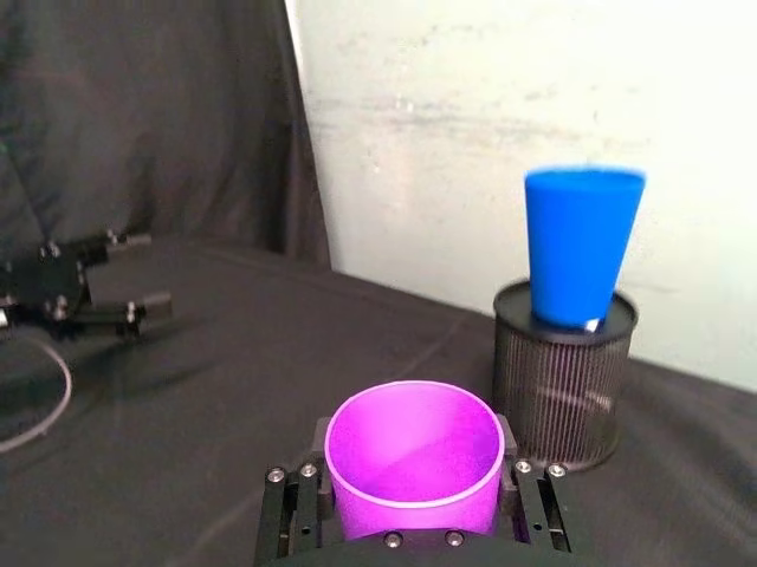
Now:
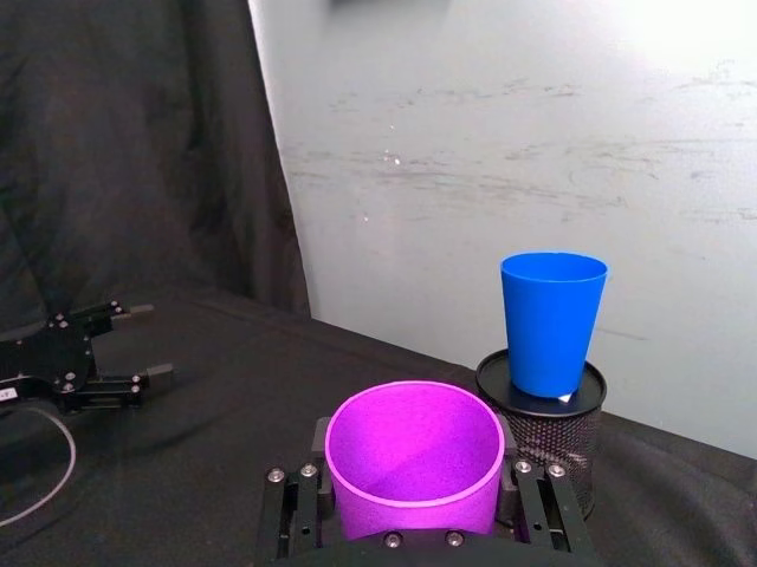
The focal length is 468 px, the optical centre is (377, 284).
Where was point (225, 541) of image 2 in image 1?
[226, 475]
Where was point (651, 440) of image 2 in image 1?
[678, 382]
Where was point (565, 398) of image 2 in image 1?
[592, 327]
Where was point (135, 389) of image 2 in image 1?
[130, 318]
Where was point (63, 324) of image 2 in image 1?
[56, 252]
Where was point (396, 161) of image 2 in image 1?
[409, 106]
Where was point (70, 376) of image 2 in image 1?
[61, 300]
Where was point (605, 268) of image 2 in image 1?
[643, 178]
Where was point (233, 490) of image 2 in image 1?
[236, 427]
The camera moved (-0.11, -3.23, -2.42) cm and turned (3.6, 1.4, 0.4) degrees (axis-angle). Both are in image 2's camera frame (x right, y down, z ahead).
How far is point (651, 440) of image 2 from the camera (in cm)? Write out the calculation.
Match in image 1: (678, 382)
Lens distortion: small
Corrected for the turn = (678, 382) rotated by (-3.6, -1.4, -0.4) degrees = (667, 409)
Disparity in y = 409 - 440 = -31 px
Pixels from centre = 409 - 284 = 125 px
Depth = (focal length * move down - pixels from centre * move ahead) / disparity = (468 * (-3.23) - 125 * (-2.42)) / (-31) = (-1511.64 - (-302.5)) / (-31) = -1209.14 / (-31) = 39.0 cm
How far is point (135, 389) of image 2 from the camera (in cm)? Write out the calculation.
Match in image 1: (130, 318)
Lens distortion: small
Corrected for the turn = (130, 318) rotated by (-3.6, -1.4, -0.4) degrees = (114, 350)
Disparity in y = 350 - 389 = -39 px
Pixels from centre = 350 - 284 = 66 px
Depth = (focal length * move down - pixels from centre * move ahead) / disparity = (468 * (-3.23) - 66 * (-2.42)) / (-39) = (-1511.64 - (-159.72)) / (-39) = -1351.92 / (-39) = 34.7 cm
